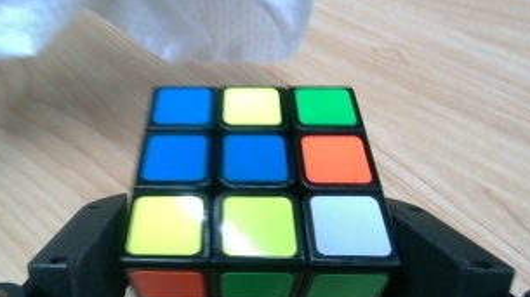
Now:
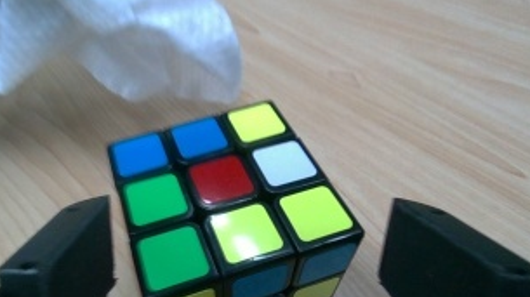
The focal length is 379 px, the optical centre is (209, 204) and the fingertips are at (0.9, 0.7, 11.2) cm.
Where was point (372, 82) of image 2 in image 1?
[420, 58]
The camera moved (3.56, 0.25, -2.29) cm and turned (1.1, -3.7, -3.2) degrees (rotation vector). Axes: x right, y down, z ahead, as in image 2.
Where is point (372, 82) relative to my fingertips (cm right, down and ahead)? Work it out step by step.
Match in image 1: (420, 58)
Lens distortion: small
Corrected for the turn = (420, 58) rotated by (-1.1, 3.7, 3.2) degrees = (460, 74)
Disparity in x = 460 − 372 = 88 px
Pixels from centre = 460 − 209 = 251 px
Depth = (focal length × move right − pixels from centre × move ahead) ÷ disparity = (379 × 3.56 − 251 × (-2.29)) ÷ 88 = (1349.24 − (-574.79)) ÷ 88 = 1924.03 ÷ 88 = 21.9 cm
Right of the camera = (x − centre x) × depth ÷ focal length = (372 − 209) × 21.9 ÷ 379 = 9.4 cm
Down from the camera = (y − centre y) × depth ÷ focal length = (82 − 204) × 21.9 ÷ 379 = -7.0 cm
From the fingertips = (right, down, depth) − fingertips = (9.4, -7.0, 21.9) − (0.9, 0.7, 11.2) = (8.5, -7.7, 10.7) cm
Would closing now pinch that exact spot? no
